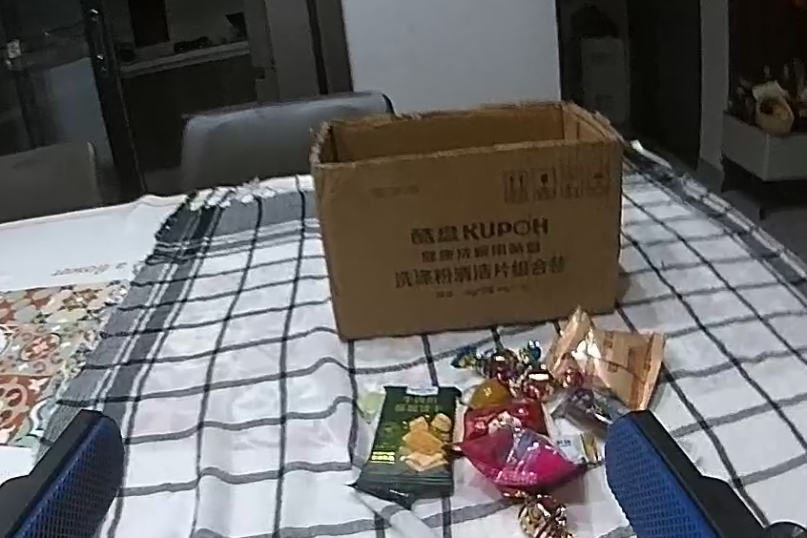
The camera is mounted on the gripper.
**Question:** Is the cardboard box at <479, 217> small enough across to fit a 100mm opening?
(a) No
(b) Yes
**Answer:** (a) No

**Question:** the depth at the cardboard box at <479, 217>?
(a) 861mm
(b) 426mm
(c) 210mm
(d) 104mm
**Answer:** (b) 426mm

